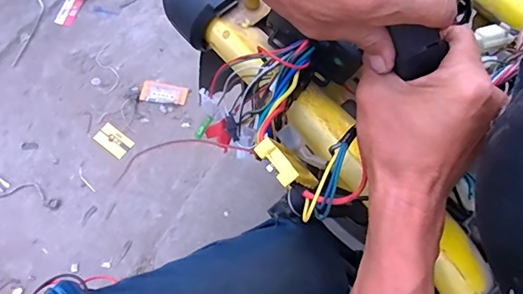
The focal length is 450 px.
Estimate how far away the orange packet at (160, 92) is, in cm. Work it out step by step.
Edges: (140, 89), (188, 96)
Actual size ≈ 11.6 cm
Size in pixels = √((188 − 140)² + (96 − 89)²) = 49 px
Depth = focal length × actual size / size in pixels = 450 × 11.6 / 49 = 106.5 cm
